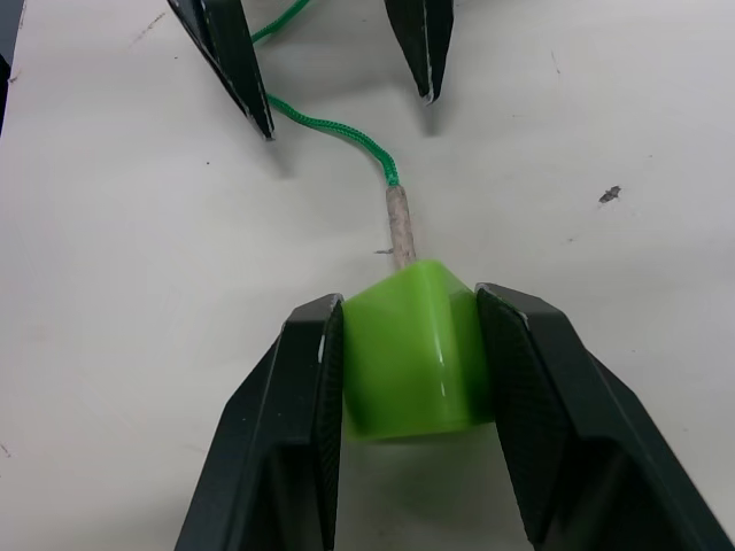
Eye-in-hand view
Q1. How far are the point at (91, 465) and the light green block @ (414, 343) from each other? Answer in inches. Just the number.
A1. 3

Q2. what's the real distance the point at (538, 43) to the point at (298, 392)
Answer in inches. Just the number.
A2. 5

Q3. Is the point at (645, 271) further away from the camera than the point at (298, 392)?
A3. Yes.

